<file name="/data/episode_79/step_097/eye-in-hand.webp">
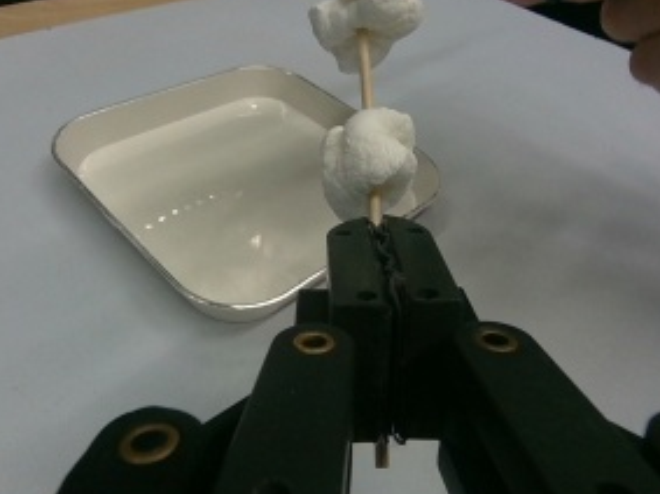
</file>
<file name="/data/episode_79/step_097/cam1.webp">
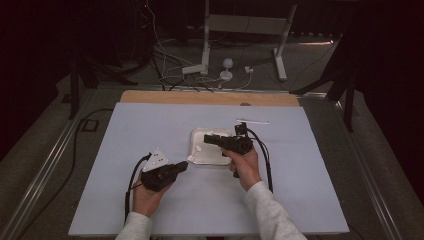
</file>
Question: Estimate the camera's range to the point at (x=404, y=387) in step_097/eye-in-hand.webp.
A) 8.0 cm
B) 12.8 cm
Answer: A

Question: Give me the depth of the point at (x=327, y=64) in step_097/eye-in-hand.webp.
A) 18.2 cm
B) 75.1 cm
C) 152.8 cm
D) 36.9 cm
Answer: D

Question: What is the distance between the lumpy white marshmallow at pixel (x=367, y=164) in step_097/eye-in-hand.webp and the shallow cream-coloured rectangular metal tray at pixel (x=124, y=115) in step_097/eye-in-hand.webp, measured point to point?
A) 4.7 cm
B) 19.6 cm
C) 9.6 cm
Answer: B

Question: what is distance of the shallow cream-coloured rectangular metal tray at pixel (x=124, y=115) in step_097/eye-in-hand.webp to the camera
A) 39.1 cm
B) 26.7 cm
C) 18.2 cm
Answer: B

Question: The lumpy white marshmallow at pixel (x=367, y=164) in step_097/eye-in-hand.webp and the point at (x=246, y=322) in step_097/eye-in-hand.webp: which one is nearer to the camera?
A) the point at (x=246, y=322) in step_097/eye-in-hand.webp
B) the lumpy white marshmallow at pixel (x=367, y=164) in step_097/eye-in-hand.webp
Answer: B

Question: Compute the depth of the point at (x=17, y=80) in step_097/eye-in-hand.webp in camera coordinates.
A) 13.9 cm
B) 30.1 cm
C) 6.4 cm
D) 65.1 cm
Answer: B

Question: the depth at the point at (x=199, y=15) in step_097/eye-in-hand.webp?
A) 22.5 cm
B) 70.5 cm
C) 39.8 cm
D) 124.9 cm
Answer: C

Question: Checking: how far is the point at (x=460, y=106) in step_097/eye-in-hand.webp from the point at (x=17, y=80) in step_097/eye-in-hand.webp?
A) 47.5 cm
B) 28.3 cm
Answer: B

